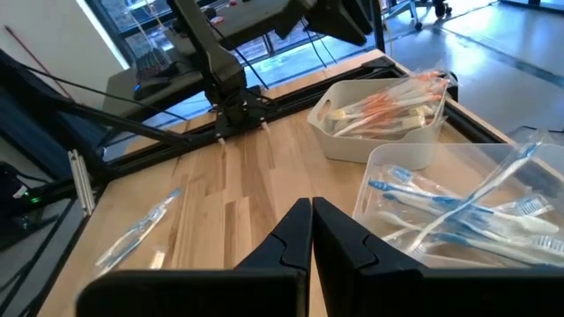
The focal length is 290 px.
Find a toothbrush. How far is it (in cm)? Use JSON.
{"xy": [492, 184], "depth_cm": 28.4}
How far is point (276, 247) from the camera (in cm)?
6.6
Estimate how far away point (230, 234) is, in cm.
44.3
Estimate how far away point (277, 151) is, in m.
0.578
